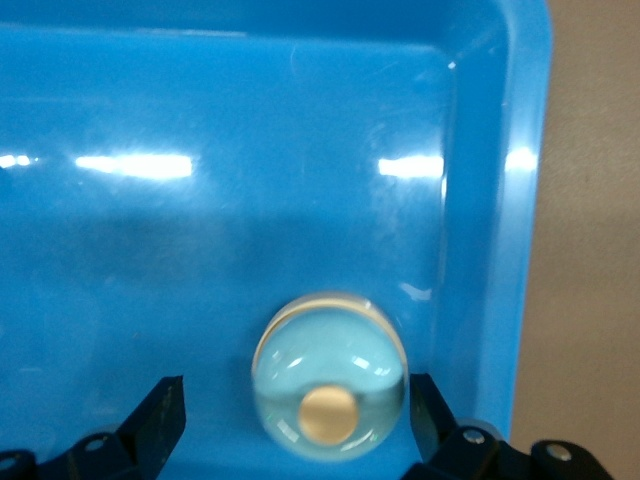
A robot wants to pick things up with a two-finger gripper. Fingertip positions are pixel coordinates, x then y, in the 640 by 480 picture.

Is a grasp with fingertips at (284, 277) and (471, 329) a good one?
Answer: No

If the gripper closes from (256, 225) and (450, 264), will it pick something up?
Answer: No

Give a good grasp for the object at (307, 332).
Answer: [[228, 356], [424, 370]]

